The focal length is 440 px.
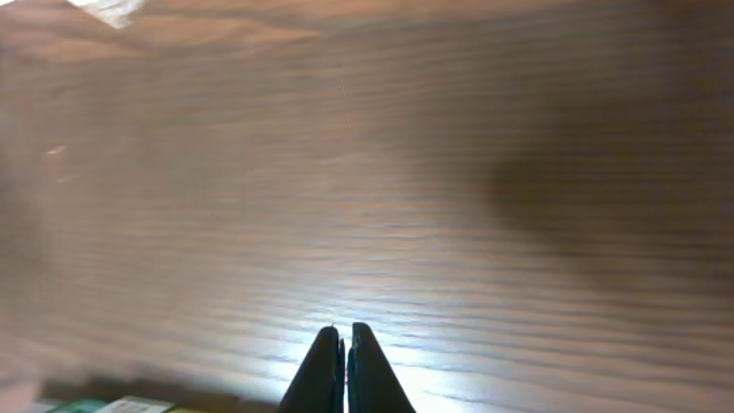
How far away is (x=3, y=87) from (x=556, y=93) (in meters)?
0.304

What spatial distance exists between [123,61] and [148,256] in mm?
107

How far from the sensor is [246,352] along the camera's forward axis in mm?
204

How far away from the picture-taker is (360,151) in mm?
196

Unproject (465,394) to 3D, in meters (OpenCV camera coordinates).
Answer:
(0.039, 0.076, 0.182)

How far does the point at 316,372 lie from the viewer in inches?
2.80

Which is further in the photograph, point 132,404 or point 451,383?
point 132,404

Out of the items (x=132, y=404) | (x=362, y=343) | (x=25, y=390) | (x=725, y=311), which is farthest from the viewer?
(x=25, y=390)

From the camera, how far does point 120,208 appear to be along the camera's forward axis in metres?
0.225

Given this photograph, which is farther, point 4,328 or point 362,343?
point 4,328

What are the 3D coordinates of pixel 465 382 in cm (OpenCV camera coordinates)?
(3.9, 7.1, 18.2)

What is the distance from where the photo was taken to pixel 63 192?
9.23 inches

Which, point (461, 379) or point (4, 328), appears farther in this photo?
point (4, 328)

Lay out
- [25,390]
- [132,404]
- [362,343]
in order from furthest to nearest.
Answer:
[25,390], [132,404], [362,343]

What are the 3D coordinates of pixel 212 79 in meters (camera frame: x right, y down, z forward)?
(-0.078, -0.064, 0.216)

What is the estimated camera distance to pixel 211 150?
21.4 centimetres

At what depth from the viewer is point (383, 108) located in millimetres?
195

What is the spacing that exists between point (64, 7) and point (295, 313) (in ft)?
0.727

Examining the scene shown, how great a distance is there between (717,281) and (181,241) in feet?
0.731

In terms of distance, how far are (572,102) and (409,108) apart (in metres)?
0.064

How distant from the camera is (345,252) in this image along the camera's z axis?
196 mm

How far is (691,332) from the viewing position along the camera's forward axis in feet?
0.541
